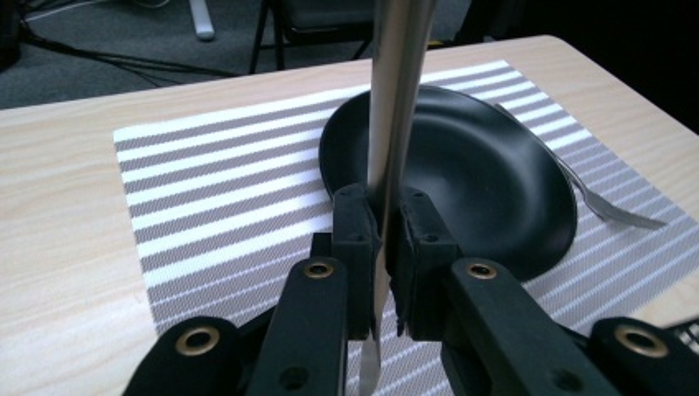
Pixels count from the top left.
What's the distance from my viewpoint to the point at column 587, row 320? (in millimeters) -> 252 mm
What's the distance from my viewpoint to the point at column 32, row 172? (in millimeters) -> 258 mm
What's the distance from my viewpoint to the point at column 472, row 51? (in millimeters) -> 466 mm
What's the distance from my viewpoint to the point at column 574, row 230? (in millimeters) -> 266 mm
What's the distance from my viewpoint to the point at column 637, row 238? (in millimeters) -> 308 mm
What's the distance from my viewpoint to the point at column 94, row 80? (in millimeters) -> 1269 mm
